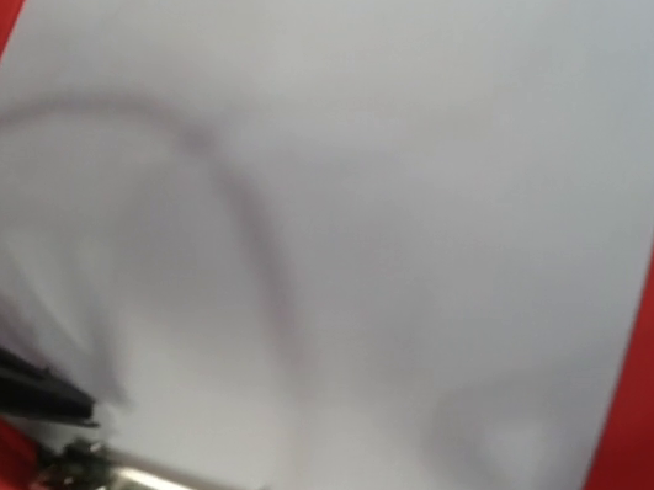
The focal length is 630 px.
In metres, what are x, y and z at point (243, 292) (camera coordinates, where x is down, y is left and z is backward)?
(0.012, 0.021, -0.158)

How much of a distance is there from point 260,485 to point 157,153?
9.5cm

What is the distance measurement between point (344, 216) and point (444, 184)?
0.083ft

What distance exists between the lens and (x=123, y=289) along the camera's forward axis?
0.557ft

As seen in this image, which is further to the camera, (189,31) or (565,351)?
(189,31)

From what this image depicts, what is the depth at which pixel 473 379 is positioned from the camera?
0.451ft

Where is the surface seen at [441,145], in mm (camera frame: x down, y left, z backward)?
(-24, -28, -150)

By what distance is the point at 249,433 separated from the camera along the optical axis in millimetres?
150

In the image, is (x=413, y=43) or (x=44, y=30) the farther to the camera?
(x=44, y=30)

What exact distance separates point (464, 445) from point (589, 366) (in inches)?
1.28

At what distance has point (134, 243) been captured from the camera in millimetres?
171

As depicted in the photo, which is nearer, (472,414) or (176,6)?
(472,414)

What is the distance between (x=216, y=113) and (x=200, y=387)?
0.244 feet

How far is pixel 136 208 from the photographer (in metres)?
0.173

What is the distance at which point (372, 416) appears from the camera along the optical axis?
0.142 meters

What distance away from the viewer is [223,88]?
0.172m

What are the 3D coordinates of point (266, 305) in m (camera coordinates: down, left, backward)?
(0.015, 0.015, -0.156)

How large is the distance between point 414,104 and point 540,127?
3.1cm

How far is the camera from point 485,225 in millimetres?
143

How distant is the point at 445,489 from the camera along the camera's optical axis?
134 millimetres

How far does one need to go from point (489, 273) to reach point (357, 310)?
0.105 ft
